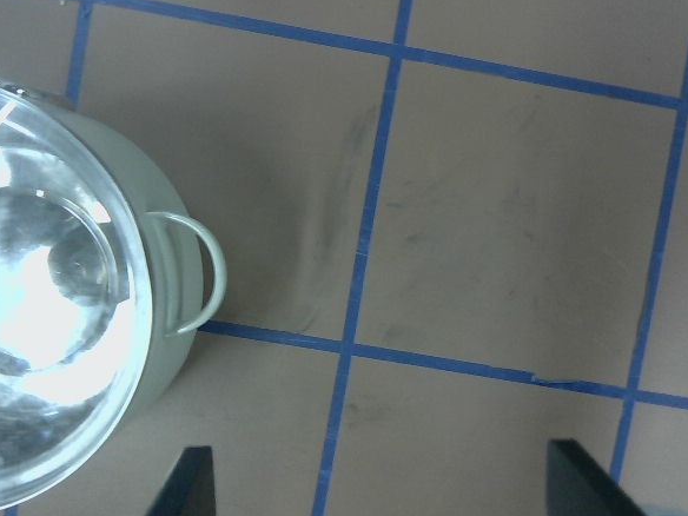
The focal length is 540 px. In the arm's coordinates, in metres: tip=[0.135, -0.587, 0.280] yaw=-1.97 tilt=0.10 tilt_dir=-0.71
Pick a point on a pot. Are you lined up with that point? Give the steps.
Pot: pixel (79, 279)
Spot straight below the gripper: (341, 327)
Offset right in the image: about -0.186 m
Offset up in the image: about 0.045 m
Image right, in the arm's axes = (cos(yaw), sin(yaw)) = (cos(-1.97), sin(-1.97)) = (-0.389, -0.921)
Image up, in the arm's axes = (-sin(yaw), cos(yaw)) = (0.921, -0.389)
Move = offset right * image right + offset up * image up = -0.186 * (-0.389, -0.921) + 0.045 * (0.921, -0.389) = (0.114, 0.154) m
Goal = tip + move = (0.135, -0.587) + (0.114, 0.154) = (0.249, -0.433) m
Distance to move = sqrt(0.114^2 + 0.154^2) = 0.192 m
Lined up (within 0.02 m)? 0.192 >= 0.02, so no
